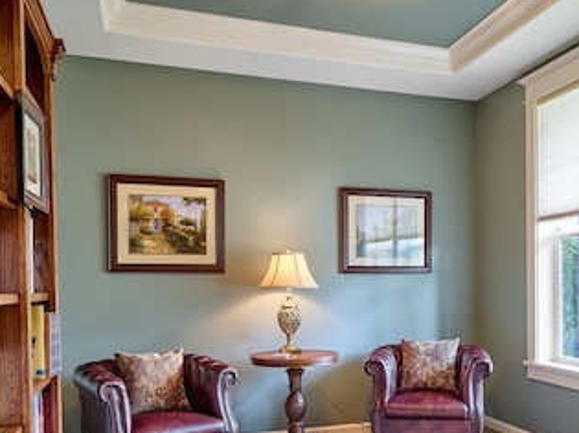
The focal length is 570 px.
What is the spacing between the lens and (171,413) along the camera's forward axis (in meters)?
3.47

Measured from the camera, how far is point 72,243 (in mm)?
4167

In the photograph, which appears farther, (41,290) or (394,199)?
(394,199)

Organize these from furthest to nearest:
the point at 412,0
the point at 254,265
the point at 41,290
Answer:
the point at 254,265
the point at 412,0
the point at 41,290

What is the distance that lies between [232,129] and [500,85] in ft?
7.08

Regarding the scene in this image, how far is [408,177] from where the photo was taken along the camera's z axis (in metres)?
4.78

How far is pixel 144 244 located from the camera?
4.25 m

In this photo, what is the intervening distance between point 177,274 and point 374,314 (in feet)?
5.17

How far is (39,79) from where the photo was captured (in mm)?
2892

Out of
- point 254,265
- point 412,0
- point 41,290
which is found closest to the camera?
point 41,290

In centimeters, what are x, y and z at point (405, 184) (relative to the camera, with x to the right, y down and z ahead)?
(98, -25, 477)

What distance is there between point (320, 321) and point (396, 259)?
0.82 metres

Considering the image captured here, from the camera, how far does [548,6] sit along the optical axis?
334cm

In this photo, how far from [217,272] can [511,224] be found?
91.4 inches

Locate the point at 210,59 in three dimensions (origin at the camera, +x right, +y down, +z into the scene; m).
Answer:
(-0.53, -1.08, 4.26)

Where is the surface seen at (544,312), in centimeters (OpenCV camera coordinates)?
(190, 72, 403)

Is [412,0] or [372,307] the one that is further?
[372,307]

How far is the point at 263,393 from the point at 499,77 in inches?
120

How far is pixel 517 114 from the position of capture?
174 inches

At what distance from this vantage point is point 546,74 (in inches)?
159

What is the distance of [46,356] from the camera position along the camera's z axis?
95.2 inches

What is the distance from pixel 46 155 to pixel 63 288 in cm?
172

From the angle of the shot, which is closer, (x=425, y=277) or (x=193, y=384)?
(x=193, y=384)
